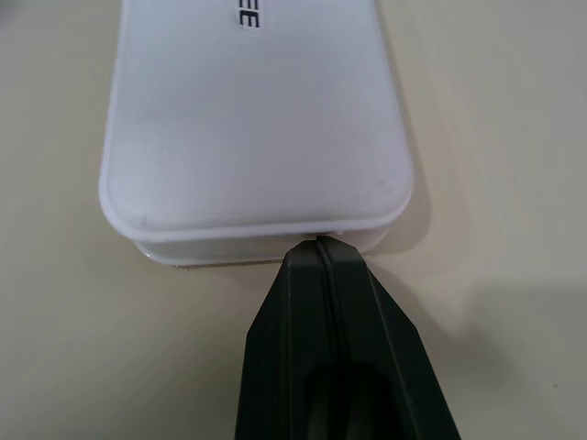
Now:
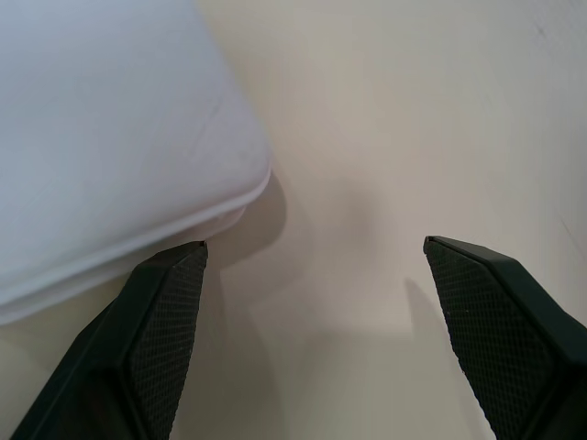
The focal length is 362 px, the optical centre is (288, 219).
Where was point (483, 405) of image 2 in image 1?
on the gripper
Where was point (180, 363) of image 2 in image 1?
on the gripper
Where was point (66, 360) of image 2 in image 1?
on the gripper
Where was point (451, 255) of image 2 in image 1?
on the gripper
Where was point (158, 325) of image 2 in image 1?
on the gripper
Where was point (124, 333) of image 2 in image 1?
on the gripper
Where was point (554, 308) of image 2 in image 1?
on the gripper
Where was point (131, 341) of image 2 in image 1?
on the gripper
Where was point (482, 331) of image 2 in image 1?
on the gripper
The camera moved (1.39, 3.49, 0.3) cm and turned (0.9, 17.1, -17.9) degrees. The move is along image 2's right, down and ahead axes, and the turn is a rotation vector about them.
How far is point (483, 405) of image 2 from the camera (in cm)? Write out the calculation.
Same point in image 1: it moves with the camera, so can't triangulate
Depth ≈ 7.4 cm
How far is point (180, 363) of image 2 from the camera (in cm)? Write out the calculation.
Same point in image 1: it moves with the camera, so can't triangulate
Depth ≈ 7.6 cm
